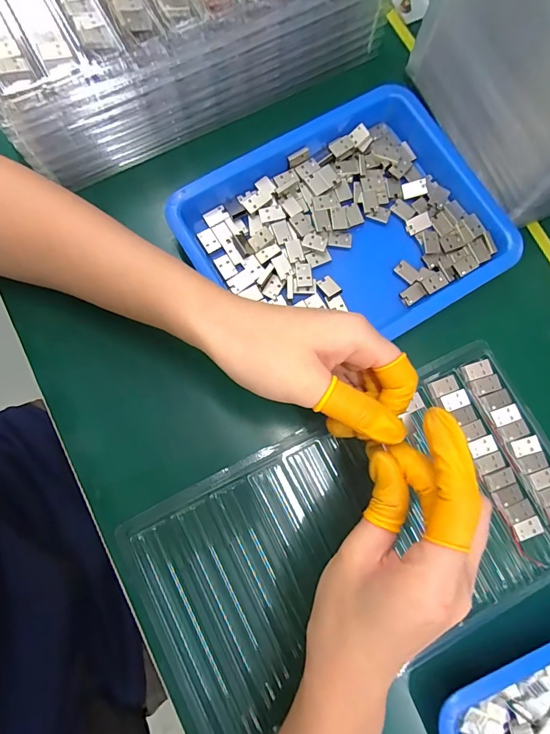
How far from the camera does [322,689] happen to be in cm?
18.6

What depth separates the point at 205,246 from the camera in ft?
1.001

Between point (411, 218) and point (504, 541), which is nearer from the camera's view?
point (504, 541)

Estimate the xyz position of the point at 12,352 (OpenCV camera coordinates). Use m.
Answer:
(-0.750, -0.039, 1.153)

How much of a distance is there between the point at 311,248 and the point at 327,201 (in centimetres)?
4.0

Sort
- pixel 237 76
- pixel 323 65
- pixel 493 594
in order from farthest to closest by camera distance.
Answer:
pixel 323 65, pixel 237 76, pixel 493 594

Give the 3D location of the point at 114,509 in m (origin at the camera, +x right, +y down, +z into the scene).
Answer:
(-0.108, 0.096, 0.267)

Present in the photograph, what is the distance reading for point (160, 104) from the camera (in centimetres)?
29.3

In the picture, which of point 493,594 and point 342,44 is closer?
point 493,594

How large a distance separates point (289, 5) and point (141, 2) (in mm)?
98

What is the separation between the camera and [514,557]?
264 millimetres

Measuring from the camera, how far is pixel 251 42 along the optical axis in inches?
11.15

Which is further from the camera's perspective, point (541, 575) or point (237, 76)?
point (237, 76)

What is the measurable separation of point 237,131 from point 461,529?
0.341m

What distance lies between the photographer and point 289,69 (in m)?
0.320

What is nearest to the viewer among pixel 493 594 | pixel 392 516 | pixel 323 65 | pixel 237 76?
pixel 392 516

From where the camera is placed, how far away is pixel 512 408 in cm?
28.1

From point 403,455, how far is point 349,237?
179 millimetres

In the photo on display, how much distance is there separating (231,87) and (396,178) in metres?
0.142

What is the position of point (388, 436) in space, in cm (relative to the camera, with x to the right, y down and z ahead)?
(5.7, 3.5, 19.8)

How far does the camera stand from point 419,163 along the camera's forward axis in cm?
32.4

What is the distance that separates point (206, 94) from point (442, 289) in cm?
22.5

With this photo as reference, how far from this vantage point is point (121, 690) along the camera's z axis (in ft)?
1.254
